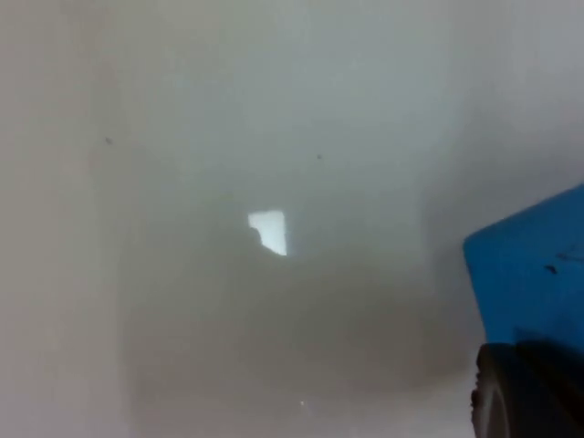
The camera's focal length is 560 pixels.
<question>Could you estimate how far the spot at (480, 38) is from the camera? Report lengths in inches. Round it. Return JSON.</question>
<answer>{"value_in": 6}</answer>
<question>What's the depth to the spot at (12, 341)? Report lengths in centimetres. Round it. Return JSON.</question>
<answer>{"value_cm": 11}</answer>
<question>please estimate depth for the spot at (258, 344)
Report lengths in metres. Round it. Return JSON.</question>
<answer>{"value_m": 0.12}</answer>
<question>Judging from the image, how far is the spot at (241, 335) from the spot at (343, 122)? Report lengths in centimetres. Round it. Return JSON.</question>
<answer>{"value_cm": 5}</answer>
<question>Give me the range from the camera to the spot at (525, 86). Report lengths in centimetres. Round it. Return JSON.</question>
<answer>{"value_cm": 15}</answer>
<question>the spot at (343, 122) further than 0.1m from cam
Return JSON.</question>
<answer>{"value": true}</answer>
